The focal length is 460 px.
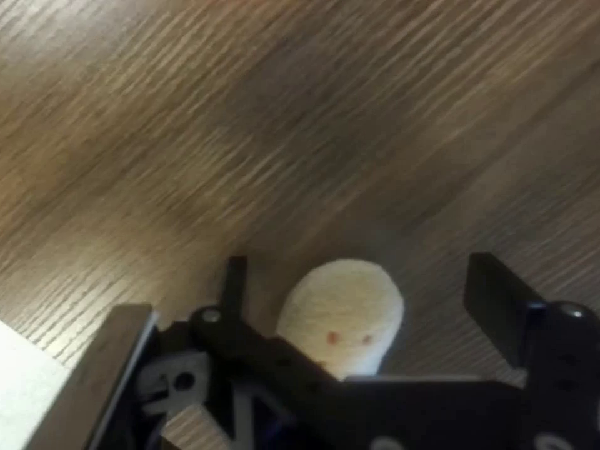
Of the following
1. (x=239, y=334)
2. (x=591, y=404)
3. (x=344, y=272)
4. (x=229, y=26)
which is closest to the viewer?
(x=591, y=404)

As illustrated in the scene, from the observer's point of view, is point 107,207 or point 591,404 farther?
point 107,207

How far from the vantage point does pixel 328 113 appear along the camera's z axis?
147 mm

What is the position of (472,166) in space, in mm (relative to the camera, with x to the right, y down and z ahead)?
(58, -20, 157)

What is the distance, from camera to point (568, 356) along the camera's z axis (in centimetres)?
9.5

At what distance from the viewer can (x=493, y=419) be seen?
3.37 inches

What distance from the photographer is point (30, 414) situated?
18.9 cm

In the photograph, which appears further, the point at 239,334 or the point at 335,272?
the point at 335,272

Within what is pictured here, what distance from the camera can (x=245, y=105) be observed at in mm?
144

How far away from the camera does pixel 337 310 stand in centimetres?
15.5

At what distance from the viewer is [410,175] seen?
15.7cm

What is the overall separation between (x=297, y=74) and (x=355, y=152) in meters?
0.03

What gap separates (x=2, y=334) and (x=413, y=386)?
0.16m

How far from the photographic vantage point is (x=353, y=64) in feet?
0.46

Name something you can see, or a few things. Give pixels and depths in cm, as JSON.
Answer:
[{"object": "table", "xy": [542, 155], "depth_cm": 15.7}, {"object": "ball", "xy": [345, 312], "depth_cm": 15.5}]

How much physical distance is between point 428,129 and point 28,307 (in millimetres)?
157

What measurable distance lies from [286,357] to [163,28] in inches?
3.98

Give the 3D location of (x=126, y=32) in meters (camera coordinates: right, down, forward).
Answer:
(-0.051, -0.056, 0.133)
